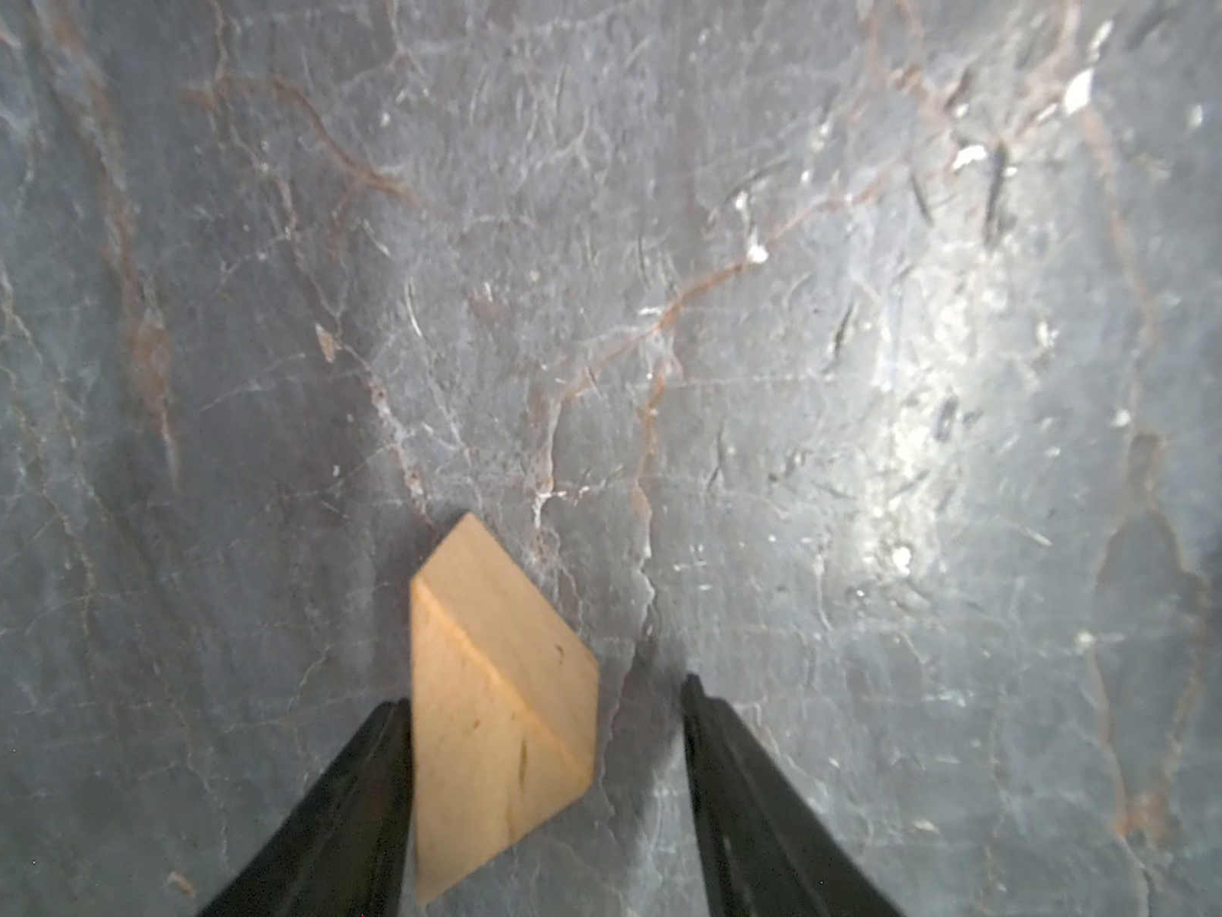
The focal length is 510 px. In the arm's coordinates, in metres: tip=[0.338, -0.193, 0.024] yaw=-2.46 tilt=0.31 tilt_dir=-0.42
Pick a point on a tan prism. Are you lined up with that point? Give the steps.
Tan prism: pixel (499, 715)
Going straight down, the gripper lands at: (542, 736)
Error right in the picture ~ -0.005 m
Error up in the picture ~ 0.017 m
Picture right, in the arm's axes = (cos(yaw), sin(yaw)) = (cos(-2.46), sin(-2.46)) = (-0.777, -0.630)
Picture up, in the arm's axes = (-sin(yaw), cos(yaw)) = (0.630, -0.777)
Move = error right * picture right + error up * picture up = -0.005 * (-0.777, -0.630) + 0.017 * (0.630, -0.777) = (0.015, -0.010) m
Target = tip + move = (0.338, -0.193) + (0.015, -0.010) = (0.353, -0.203) m
Length of the move = sqrt(0.015**2 + (-0.010)**2) = 0.018 m
Lined up (within 0.02 m)? 0.018 < 0.02, so yes
